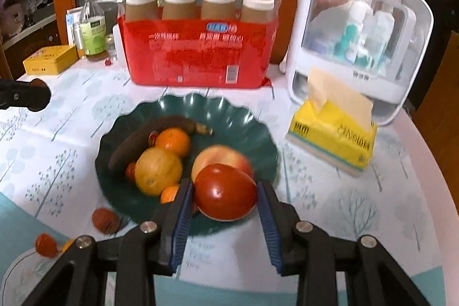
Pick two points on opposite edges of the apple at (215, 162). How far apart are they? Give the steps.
Actual size: about 5.9 cm
Endpoints: (193, 164), (248, 160)
Apparent size = sqrt((248 - 193)^2 + (164 - 160)^2) = 55 px
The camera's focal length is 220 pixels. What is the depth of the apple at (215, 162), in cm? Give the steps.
Distance from the camera = focal length * actual size / apparent size = 220 * 5.9 / 55 = 23.6 cm
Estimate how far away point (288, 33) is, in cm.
50.2
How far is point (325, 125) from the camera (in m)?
0.295
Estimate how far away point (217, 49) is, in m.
0.372
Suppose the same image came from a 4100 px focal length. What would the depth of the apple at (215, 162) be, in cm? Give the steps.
Distance from the camera = focal length * actual size / apparent size = 4100 * 5.9 / 55 = 439.8 cm
